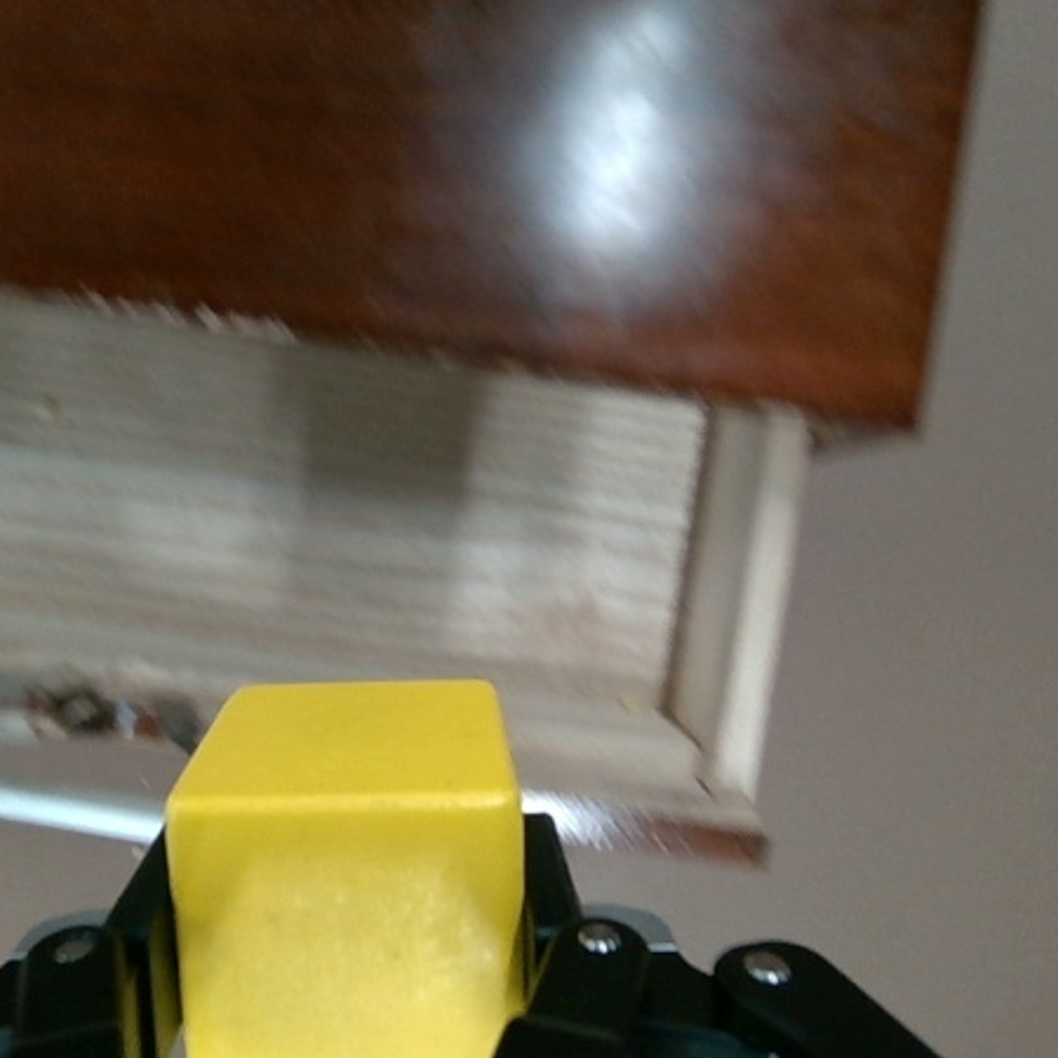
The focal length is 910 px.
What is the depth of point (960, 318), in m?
0.339
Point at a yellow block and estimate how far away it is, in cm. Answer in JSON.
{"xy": [344, 814], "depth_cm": 12.3}
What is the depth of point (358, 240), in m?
0.201
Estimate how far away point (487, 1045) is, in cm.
12.8
